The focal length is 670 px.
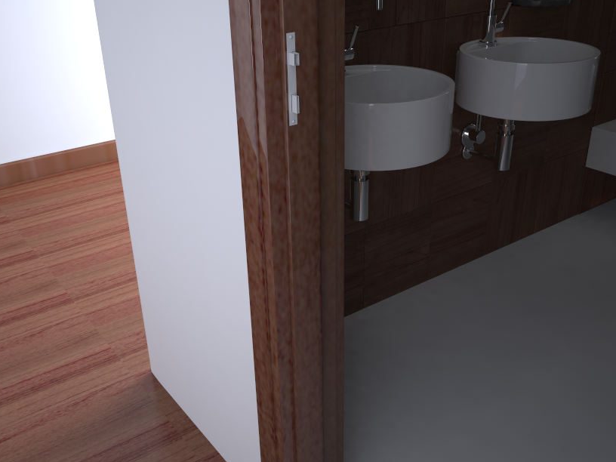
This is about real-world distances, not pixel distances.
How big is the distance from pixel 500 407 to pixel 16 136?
2755mm

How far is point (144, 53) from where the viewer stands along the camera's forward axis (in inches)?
55.8

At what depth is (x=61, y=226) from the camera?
9.89ft

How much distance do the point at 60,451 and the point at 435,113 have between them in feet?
4.27

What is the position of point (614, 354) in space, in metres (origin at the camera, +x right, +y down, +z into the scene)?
(0.96, 0.39, 2.10)

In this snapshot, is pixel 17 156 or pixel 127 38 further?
pixel 17 156

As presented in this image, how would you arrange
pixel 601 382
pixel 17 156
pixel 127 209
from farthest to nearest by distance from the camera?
pixel 17 156 → pixel 601 382 → pixel 127 209

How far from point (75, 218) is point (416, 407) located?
191cm

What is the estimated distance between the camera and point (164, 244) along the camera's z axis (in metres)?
1.64

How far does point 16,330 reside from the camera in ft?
7.47

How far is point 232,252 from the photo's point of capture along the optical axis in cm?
134

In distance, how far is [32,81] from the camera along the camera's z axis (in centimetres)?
340

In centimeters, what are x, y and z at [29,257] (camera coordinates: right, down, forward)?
(-115, 11, 275)

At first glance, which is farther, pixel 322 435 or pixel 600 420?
pixel 600 420

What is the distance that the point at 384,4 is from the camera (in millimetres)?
1940

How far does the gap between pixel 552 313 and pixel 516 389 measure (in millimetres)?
456

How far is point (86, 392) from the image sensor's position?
197 centimetres

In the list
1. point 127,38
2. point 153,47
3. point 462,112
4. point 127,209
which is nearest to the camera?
point 153,47

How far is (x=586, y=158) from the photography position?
2888 mm

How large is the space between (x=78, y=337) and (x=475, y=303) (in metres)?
1.37

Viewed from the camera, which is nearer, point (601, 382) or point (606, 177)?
point (601, 382)

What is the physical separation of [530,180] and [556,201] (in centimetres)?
26

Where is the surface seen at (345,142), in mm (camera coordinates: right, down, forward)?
(90, -213, 1612)
